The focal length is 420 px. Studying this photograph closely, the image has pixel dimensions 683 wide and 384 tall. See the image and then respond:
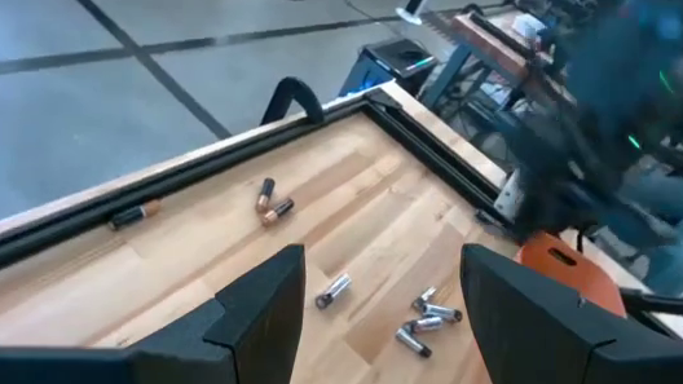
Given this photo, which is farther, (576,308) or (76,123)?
(76,123)

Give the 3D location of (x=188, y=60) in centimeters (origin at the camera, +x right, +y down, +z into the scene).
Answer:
(-81.8, -70.5, 225.1)

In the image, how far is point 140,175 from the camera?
441 millimetres

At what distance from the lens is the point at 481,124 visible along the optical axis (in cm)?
278.2

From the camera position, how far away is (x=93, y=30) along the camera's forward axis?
6.806 feet

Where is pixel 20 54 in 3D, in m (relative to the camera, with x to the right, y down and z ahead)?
(-1.337, -0.571, 1.760)

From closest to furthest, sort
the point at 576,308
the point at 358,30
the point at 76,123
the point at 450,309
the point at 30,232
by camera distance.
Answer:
the point at 576,308 → the point at 30,232 → the point at 450,309 → the point at 76,123 → the point at 358,30

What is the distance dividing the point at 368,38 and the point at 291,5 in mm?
689

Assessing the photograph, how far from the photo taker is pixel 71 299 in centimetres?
34.3

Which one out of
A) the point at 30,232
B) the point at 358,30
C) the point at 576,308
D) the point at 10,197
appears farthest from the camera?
the point at 358,30

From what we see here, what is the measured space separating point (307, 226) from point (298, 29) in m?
2.900

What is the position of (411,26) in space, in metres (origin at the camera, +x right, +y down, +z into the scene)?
(0.742, -1.739, 4.374)

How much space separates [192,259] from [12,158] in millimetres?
1396

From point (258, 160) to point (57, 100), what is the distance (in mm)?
1558

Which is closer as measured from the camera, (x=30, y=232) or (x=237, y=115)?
(x=30, y=232)

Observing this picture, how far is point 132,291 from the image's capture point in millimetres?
369

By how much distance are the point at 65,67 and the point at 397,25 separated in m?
3.159

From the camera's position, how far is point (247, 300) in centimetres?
7.2

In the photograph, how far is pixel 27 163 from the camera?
1430 millimetres

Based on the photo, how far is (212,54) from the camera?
2389 millimetres

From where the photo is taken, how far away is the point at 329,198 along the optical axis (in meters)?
0.562

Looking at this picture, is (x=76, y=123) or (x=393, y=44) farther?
(x=393, y=44)

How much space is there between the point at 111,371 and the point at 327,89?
274.6 cm
